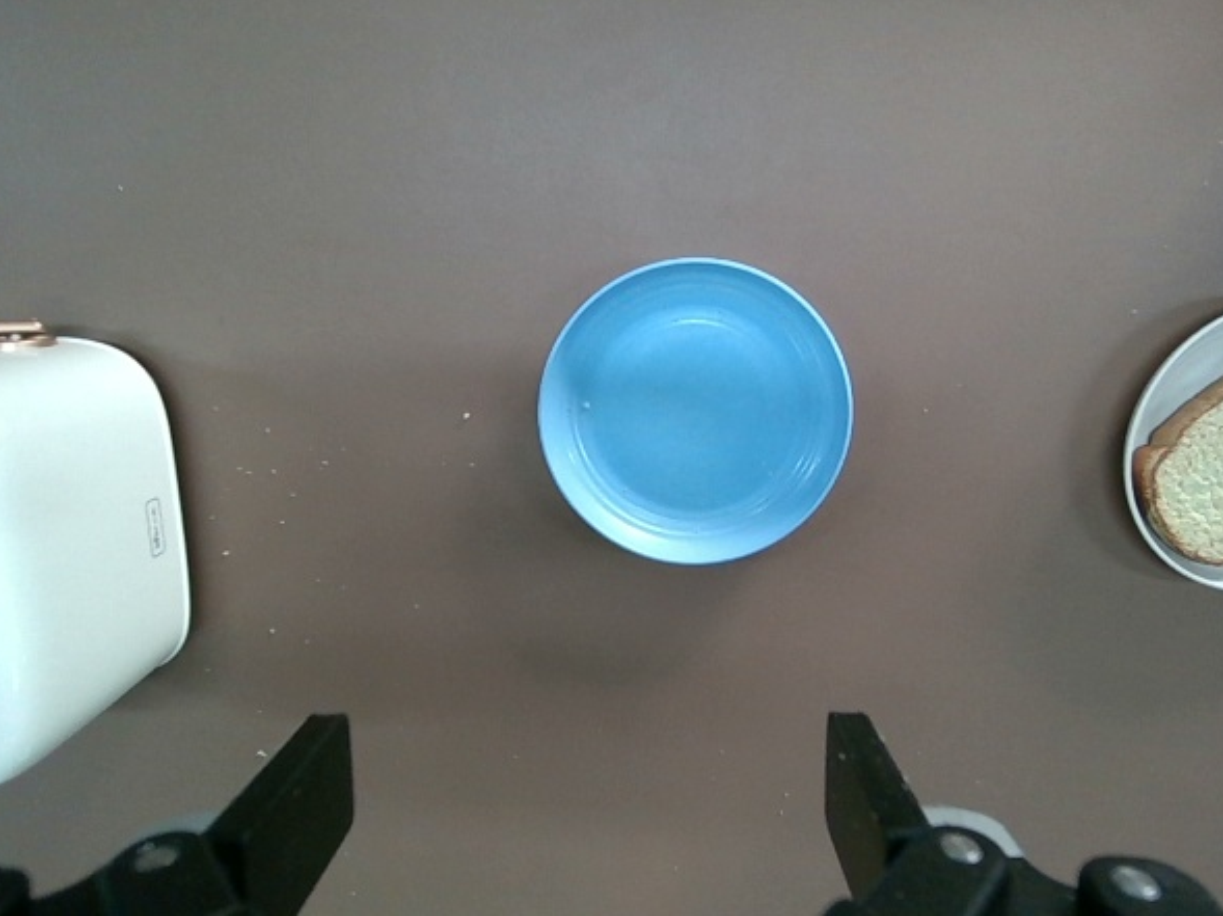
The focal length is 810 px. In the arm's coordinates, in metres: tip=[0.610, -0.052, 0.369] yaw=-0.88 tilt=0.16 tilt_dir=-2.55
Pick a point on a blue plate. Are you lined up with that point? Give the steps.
Blue plate: pixel (698, 387)
Where the gripper would land: (635, 382)
Error right in the image ~ 0.042 m
Error up in the image ~ -0.005 m
Image right, in the arm's axes = (cos(yaw), sin(yaw)) = (cos(-0.88), sin(-0.88)) = (0.637, -0.771)
Image up, in the arm's axes = (-sin(yaw), cos(yaw)) = (0.771, 0.637)
Move = error right * image right + error up * image up = 0.042 * (0.637, -0.771) + (-0.005) * (0.771, 0.637) = (0.023, -0.036) m
Target = tip + move = (0.610, -0.052) + (0.023, -0.036) = (0.633, -0.088) m
Distance to move = sqrt(0.023**2 + (-0.036)**2) = 0.043 m
Lined up (within 0.02 m)? 0.043 >= 0.02, so no
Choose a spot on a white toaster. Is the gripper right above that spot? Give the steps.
White toaster: pixel (79, 553)
Where the gripper would land: (635, 382)
Error right in the image ~ -0.306 m
Error up in the image ~ -0.072 m
Image right, in the arm's axes = (cos(yaw), sin(yaw)) = (cos(-0.88), sin(-0.88)) = (0.637, -0.771)
Image up, in the arm's axes = (-sin(yaw), cos(yaw)) = (0.771, 0.637)
Move = error right * image right + error up * image up = -0.306 * (0.637, -0.771) + (-0.072) * (0.771, 0.637) = (-0.250, 0.190) m
Target = tip + move = (0.610, -0.052) + (-0.250, 0.190) = (0.360, 0.138) m
Distance to move = sqrt((-0.250)**2 + 0.190**2) = 0.314 m
Lined up (within 0.02 m)? 0.314 >= 0.02, so no
